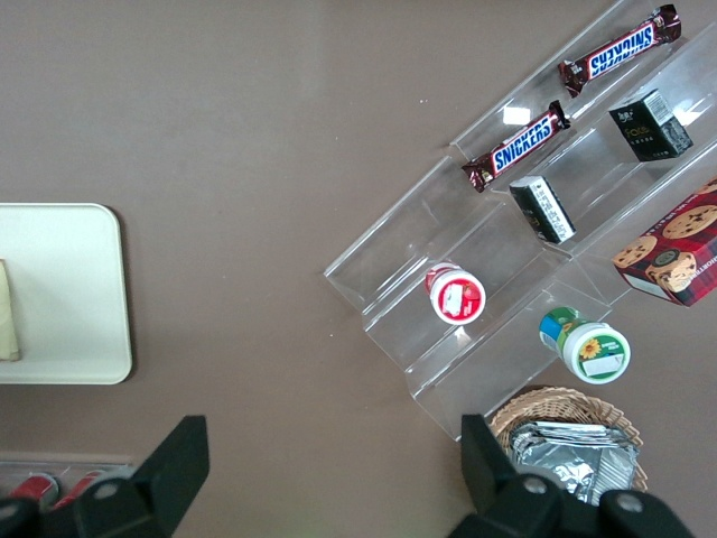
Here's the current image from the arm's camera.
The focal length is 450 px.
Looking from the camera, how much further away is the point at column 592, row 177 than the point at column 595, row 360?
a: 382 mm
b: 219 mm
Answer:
b
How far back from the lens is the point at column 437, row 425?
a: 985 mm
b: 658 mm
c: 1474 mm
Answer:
b
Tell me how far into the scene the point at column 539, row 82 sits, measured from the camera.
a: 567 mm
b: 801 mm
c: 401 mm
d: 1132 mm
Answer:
a
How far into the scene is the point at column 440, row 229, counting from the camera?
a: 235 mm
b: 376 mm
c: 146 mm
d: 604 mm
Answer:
d
